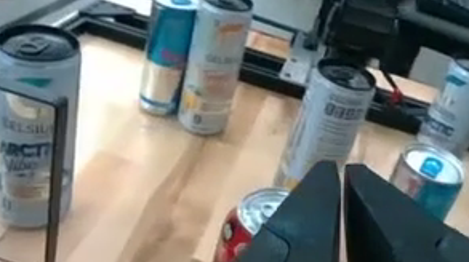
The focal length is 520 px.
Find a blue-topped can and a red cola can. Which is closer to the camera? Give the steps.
Blue-topped can: pixel (426, 176), depth: about 38.7 cm
Red cola can: pixel (260, 202), depth: about 32.6 cm
Compare the depths: 32.6 < 38.7
Closer to the camera: red cola can
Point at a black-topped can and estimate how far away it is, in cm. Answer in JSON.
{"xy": [36, 50], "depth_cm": 35.2}
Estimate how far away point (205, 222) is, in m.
0.469
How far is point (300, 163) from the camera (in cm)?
46.9
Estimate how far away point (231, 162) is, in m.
0.556
